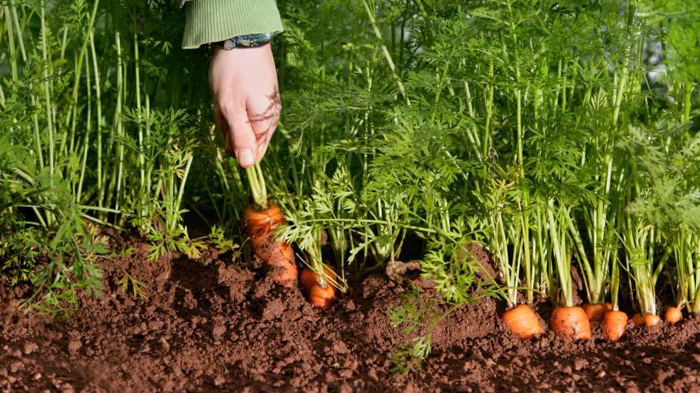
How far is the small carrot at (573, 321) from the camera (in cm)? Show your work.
Endpoints: (550, 322), (590, 322)
Actual size ≈ 4.2 cm
Size in the image = 590 − 550 = 40 px
Focal length ≈ 1780 px
Depth = focal length × actual size / size in the image = 1780 × 4.2 / 40 = 186.9 cm
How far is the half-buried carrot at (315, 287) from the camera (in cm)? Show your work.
Endpoints: (324, 265), (324, 307)
Actual size ≈ 4.6 cm
Size in the image = 307 − 265 = 42 px
Depth = focal length × actual size / size in the image = 1780 × 4.6 / 42 = 195.0 cm
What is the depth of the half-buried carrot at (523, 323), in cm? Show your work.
Endpoints: (513, 307), (532, 337)
Actual size ≈ 3.8 cm
Size in the image = √((532 − 513)² + (337 − 307)²) = 36 px
Depth = focal length × actual size / size in the image = 1780 × 3.8 / 36 = 187.9 cm
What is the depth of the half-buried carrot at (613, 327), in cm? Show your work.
Endpoints: (614, 310), (614, 341)
Actual size ≈ 3.3 cm
Size in the image = 341 − 310 = 31 px
Depth = focal length × actual size / size in the image = 1780 × 3.3 / 31 = 189.5 cm
